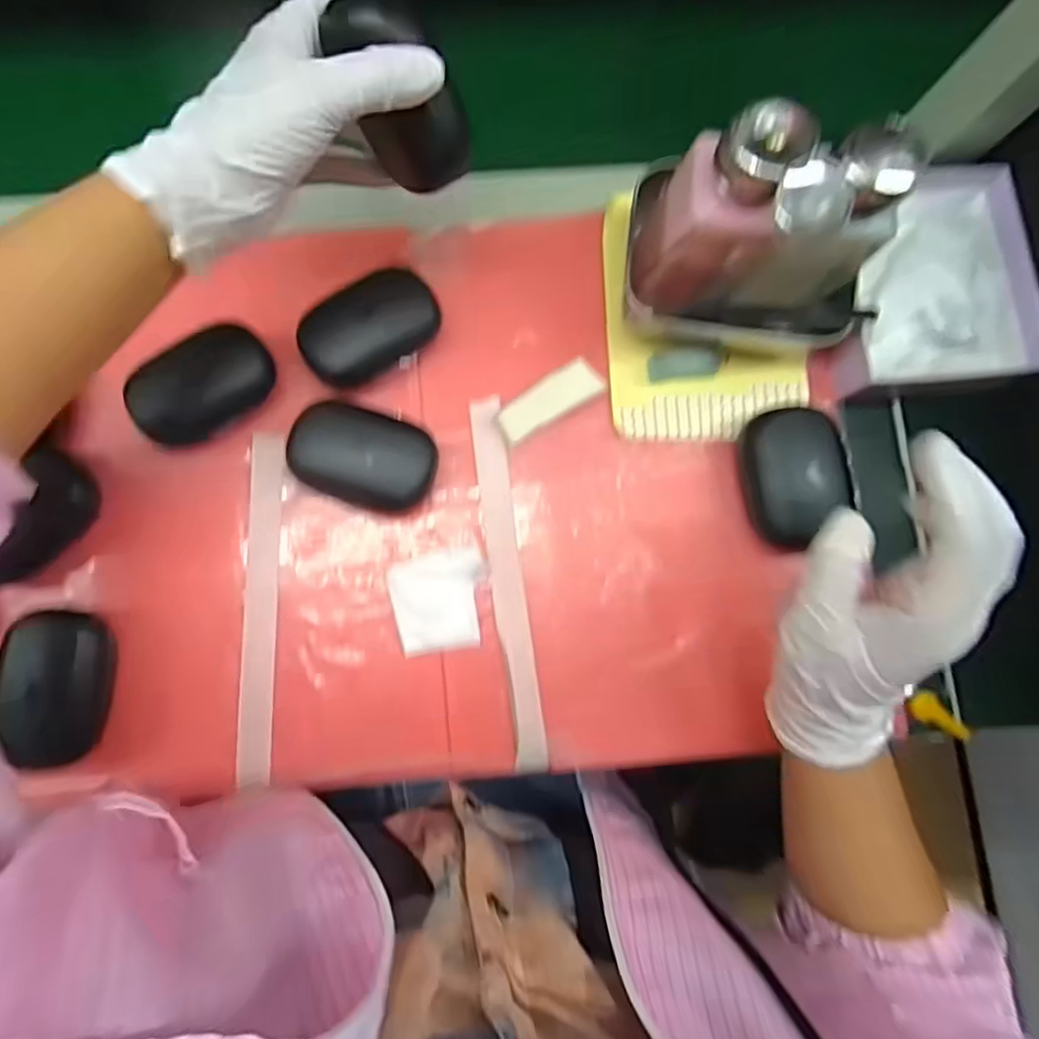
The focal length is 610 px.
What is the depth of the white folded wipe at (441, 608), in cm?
36.8
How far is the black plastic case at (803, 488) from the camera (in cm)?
36.0
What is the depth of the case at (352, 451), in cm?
36.3
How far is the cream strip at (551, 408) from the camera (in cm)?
38.5
